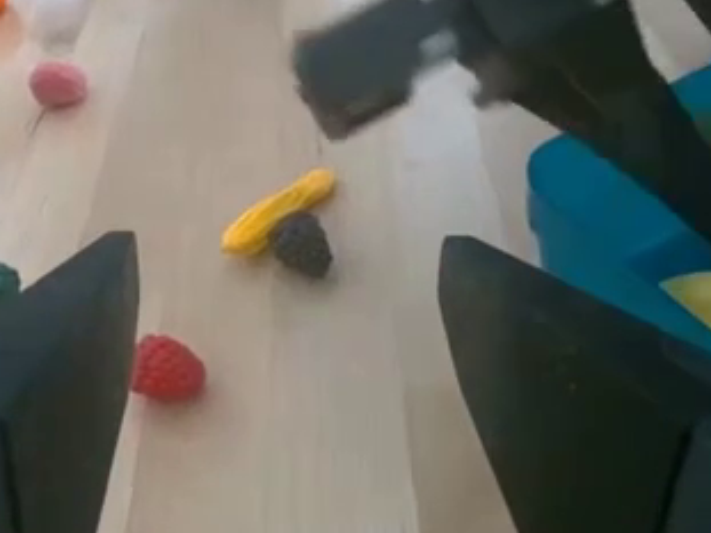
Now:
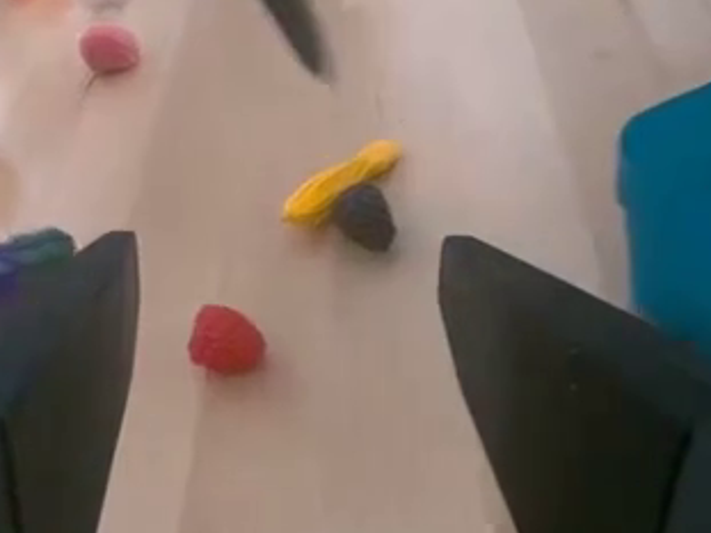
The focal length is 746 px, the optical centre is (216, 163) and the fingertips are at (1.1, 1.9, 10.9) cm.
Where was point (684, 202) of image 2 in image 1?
[583, 228]
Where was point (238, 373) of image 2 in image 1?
[179, 401]
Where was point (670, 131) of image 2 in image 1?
[571, 161]
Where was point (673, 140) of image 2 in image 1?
[574, 169]
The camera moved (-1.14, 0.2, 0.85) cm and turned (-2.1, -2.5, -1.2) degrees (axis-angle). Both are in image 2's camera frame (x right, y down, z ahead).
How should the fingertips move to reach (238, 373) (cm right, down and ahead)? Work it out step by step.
Match in image 1: (179, 401)
Lens distortion: small
With the camera's turn undone = (179, 401) rotated by (2.1, 2.5, 1.2) degrees = (207, 370)
Parallax in x = 207 - 238 = -31 px
Pixels from centre = 207 - 216 = -9 px
Depth = (focal length · move right - pixels from centre · move ahead) / parallax = (746 · (-1.14) - (-9) · 0.85) / (-31) = (-850.44 - (-7.65)) / (-31) = -842.79 / (-31) = 27.2 cm
Right of the camera = (x - centre x) · depth / focal length = (238 - 216) · 27.2 / 746 = 0.8 cm
Down from the camera = (y - centre y) · depth / focal length = (373 - 163) · 27.2 / 746 = 7.7 cm
From the fingertips = (right, down, depth) - fingertips = (0.8, 7.7, 27.2) - (1.1, 1.9, 10.9) = (-0.3, 5.8, 16.3) cm
Between the fingers? no
